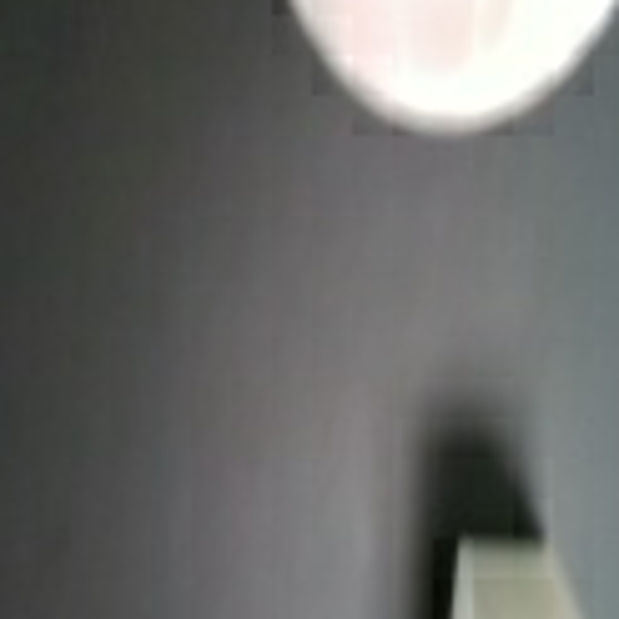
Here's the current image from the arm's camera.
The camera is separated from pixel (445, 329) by 17cm.
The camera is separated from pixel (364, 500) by 18cm.
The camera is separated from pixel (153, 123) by 15cm.
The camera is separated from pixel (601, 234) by 17cm.
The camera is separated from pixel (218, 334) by 16cm.
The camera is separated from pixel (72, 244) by 15cm.
